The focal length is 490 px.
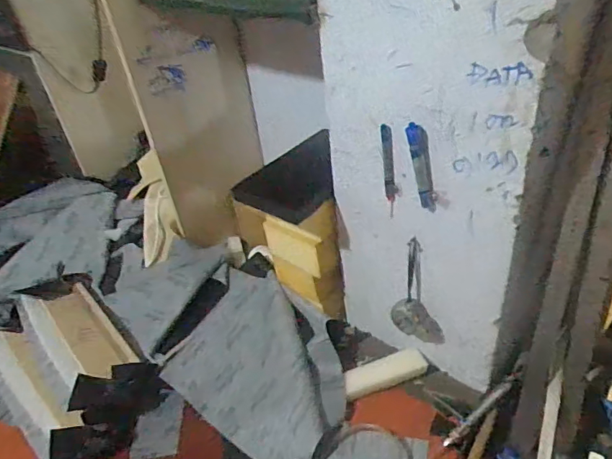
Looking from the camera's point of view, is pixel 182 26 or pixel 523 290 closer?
pixel 523 290

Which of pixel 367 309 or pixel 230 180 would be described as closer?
pixel 367 309

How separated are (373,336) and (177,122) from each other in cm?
71.9

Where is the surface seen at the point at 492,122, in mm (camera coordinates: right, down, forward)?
(243, -139, 641)

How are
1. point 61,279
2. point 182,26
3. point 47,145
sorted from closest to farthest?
1. point 182,26
2. point 61,279
3. point 47,145

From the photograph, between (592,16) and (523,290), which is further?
(523,290)

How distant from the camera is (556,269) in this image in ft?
2.41

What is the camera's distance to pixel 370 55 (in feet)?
2.30

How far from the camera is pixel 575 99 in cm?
63.8

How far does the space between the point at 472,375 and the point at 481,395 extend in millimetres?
36

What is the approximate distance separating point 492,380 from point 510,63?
21.85 inches

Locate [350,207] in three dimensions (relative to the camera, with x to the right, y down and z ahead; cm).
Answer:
(8.1, -3.9, 89.3)

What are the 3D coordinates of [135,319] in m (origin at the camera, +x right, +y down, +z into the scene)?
(-0.404, 0.214, 1.171)

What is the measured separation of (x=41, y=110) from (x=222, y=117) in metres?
1.11

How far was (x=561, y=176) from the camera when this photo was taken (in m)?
0.68

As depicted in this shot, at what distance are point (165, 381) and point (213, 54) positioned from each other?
2.606 feet

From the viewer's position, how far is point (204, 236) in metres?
1.38

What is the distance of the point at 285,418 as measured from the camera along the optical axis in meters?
0.90

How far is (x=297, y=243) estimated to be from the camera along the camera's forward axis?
100.9cm

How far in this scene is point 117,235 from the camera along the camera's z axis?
1466 millimetres

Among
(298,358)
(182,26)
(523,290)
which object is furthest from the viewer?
(182,26)

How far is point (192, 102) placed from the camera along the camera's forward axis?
126.7cm
